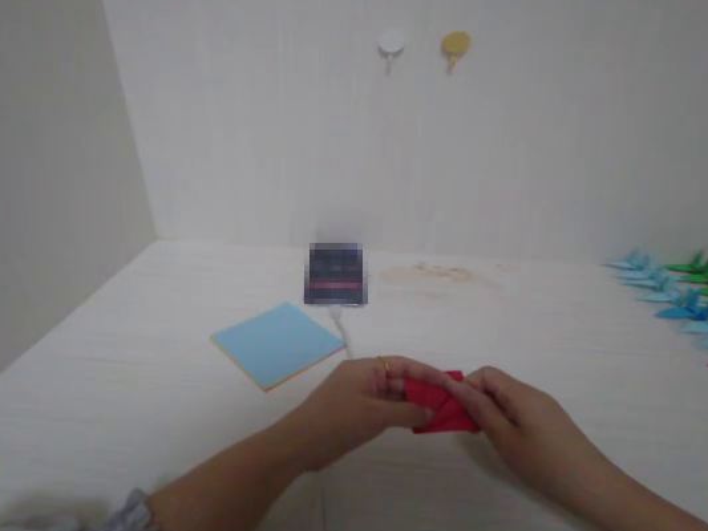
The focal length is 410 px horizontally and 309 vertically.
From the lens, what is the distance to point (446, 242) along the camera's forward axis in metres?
0.625

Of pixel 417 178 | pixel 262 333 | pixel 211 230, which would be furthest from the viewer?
pixel 211 230

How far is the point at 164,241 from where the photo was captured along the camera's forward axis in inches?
25.07

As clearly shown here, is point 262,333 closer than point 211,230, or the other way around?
point 262,333

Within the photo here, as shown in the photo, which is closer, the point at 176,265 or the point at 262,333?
the point at 262,333

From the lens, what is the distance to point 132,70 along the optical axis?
450 mm

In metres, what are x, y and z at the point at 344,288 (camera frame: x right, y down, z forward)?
(-0.015, 0.035, 0.549)

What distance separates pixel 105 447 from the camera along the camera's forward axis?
1.121 ft

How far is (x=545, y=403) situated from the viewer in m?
0.311

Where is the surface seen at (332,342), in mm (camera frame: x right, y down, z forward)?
(-26, 104, 462)

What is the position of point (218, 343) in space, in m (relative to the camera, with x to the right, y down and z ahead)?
(-0.145, 0.105, 0.448)

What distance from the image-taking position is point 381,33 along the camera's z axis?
418mm

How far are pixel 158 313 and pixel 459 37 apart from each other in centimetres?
53.8

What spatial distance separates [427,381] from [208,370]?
20.8 cm

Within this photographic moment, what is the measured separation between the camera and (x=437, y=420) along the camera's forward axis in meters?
0.335

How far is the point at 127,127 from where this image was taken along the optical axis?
0.508 m

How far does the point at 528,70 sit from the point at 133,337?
59.3 centimetres

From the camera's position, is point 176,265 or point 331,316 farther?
point 176,265

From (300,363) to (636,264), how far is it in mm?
514

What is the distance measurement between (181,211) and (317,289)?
0.277 meters

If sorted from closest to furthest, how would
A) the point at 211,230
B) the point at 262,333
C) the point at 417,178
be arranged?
the point at 262,333 → the point at 417,178 → the point at 211,230

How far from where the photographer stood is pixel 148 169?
1.832 ft

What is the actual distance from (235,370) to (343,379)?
153 millimetres
